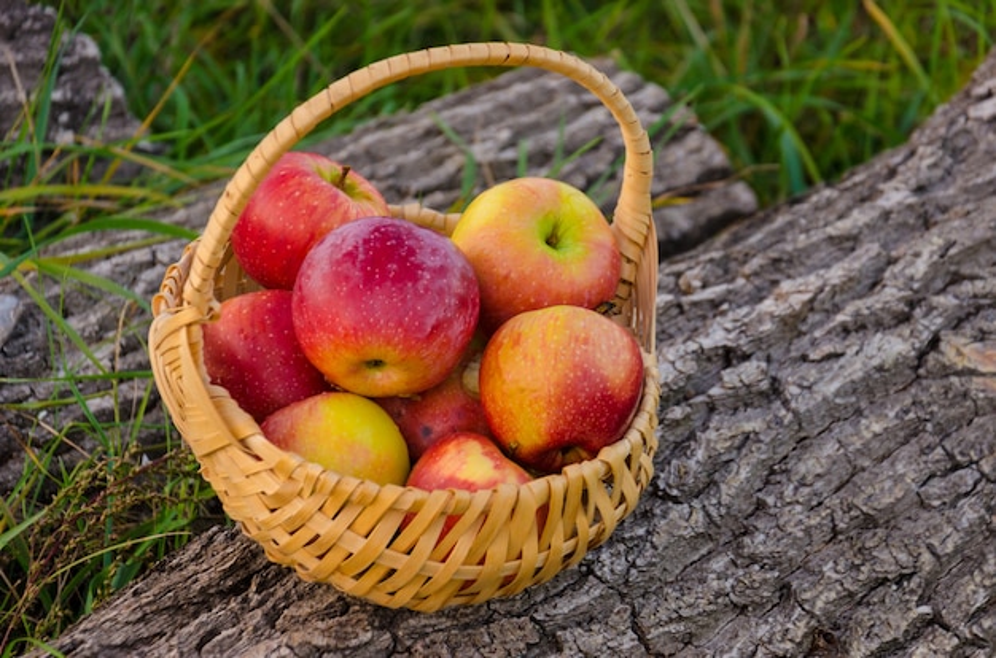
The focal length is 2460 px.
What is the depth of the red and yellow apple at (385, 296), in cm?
99.2
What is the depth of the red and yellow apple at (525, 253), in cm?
104.7
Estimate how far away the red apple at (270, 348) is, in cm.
102.1
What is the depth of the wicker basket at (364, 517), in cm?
96.2
